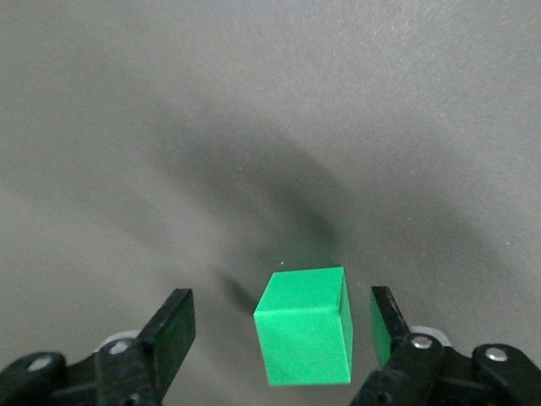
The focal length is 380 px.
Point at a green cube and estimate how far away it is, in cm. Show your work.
Position in the image: (302, 317)
Edges: (298, 271), (308, 383)
Size in pixels = √((308 - 298)² + (383 - 271)²) = 112 px
Physical size ≈ 4.5 cm
Depth = focal length × physical size / size in pixels = 380 × 4.5 / 112 = 15.3 cm
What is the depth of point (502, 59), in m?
0.142
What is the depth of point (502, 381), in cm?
9.2
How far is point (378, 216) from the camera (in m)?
0.163
